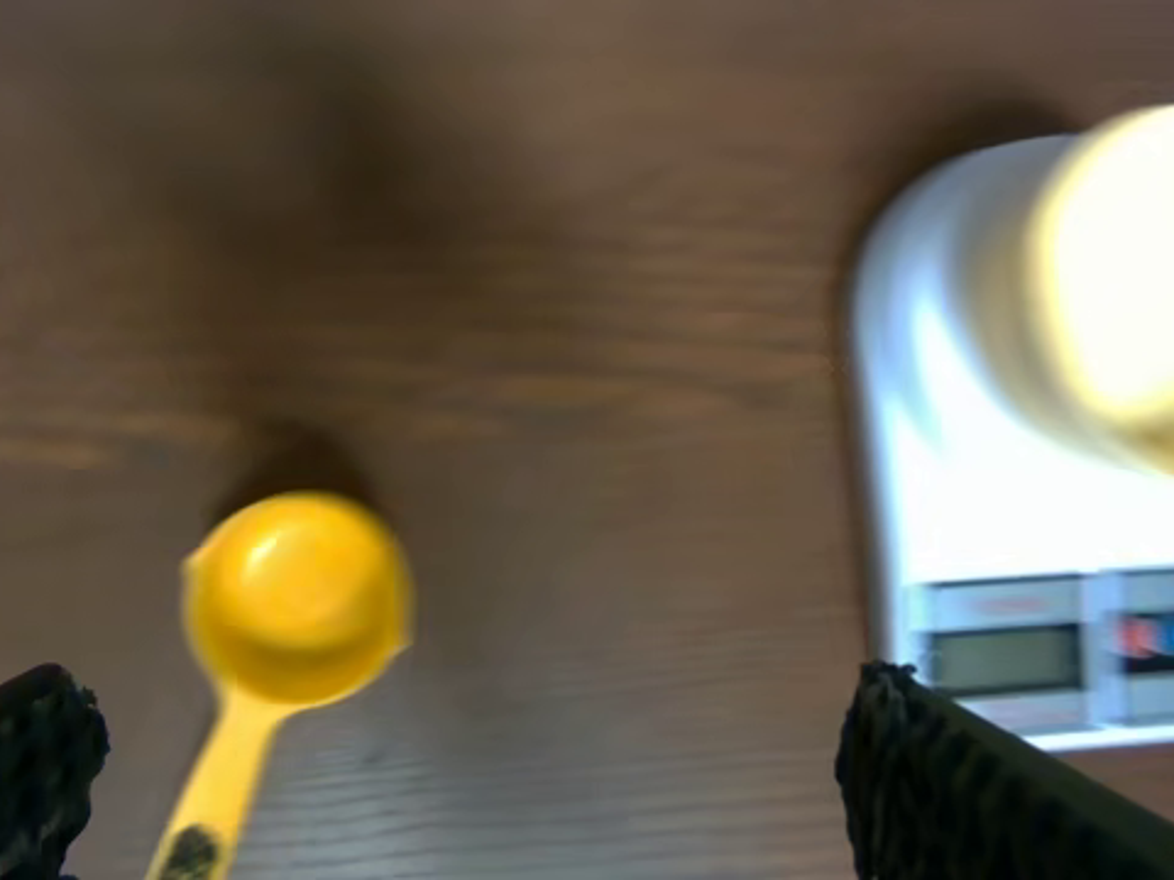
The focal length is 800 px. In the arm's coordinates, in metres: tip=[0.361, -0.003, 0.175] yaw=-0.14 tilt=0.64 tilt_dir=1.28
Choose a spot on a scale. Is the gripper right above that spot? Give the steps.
Scale: pixel (1062, 609)
Spot straight below the gripper: (416, 630)
Gap right in the picture ≈ 0.228 m
Gap up in the picture ≈ 0.008 m
Picture right, in the arm's axes = (cos(yaw), sin(yaw)) = (cos(-0.14), sin(-0.14)) = (0.990, -0.140)
Picture up, in the arm's axes = (-sin(yaw), cos(yaw)) = (0.140, 0.990)
Move = gap right * picture right + gap up * picture up = 0.228 * (0.990, -0.140) + 0.008 * (0.140, 0.990) = (0.227, -0.024) m
Goal = tip + move = (0.361, -0.003) + (0.227, -0.024) = (0.588, -0.027) m
Distance to move = sqrt(0.227^2 + (-0.024)^2) = 0.228 m
Lined up (within 0.02 m)? 0.228 >= 0.02, so no
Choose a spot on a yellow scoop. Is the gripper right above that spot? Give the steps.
Yellow scoop: pixel (294, 573)
Spot straight below the gripper: (416, 630)
Gap right in the picture ≈ -0.042 m
Gap up in the picture ≈ 0.019 m
Picture right, in the arm's axes = (cos(yaw), sin(yaw)) = (cos(-0.14), sin(-0.14)) = (0.990, -0.140)
Picture up, in the arm's axes = (-sin(yaw), cos(yaw)) = (0.140, 0.990)
Move = gap right * picture right + gap up * picture up = -0.042 * (0.990, -0.140) + 0.019 * (0.140, 0.990) = (-0.039, 0.025) m
Goal = tip + move = (0.361, -0.003) + (-0.039, 0.025) = (0.322, 0.022) m
Distance to move = sqrt((-0.039)^2 + 0.025^2) = 0.046 m
Lined up (within 0.02 m)? 0.046 >= 0.02, so no
